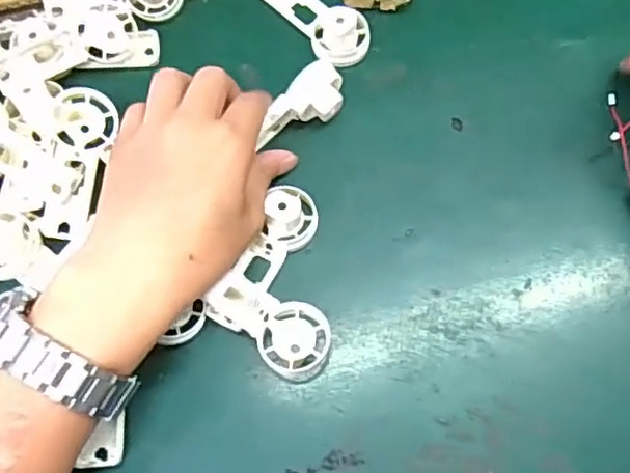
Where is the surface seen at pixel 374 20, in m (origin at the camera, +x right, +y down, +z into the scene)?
(0.043, -0.155, 0.449)

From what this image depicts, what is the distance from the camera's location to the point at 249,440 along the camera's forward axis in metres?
0.361

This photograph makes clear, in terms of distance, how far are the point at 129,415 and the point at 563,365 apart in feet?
0.825

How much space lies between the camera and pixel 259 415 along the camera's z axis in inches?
14.35

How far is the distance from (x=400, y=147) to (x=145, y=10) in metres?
0.201

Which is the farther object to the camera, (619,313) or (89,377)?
(619,313)

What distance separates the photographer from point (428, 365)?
37.0 cm

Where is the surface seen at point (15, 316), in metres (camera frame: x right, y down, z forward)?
(-0.138, 0.037, 0.304)

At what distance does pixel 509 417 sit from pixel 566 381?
1.64 inches

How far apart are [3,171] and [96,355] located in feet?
0.525

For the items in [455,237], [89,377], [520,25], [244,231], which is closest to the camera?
[89,377]

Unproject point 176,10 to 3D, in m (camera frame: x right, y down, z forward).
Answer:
(-0.096, -0.159, 0.453)

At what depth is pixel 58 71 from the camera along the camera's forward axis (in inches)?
16.92

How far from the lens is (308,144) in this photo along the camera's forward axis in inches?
16.37

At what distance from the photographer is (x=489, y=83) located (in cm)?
43.1

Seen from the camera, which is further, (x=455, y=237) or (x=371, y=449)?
(x=455, y=237)

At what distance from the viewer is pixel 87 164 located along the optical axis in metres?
0.403

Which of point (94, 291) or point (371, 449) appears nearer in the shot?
point (94, 291)

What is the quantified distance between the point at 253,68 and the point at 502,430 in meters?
0.286

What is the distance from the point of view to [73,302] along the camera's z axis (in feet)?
1.006

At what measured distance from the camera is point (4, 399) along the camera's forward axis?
0.289m

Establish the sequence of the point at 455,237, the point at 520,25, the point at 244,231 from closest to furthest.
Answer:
the point at 244,231
the point at 455,237
the point at 520,25

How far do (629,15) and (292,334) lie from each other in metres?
0.332
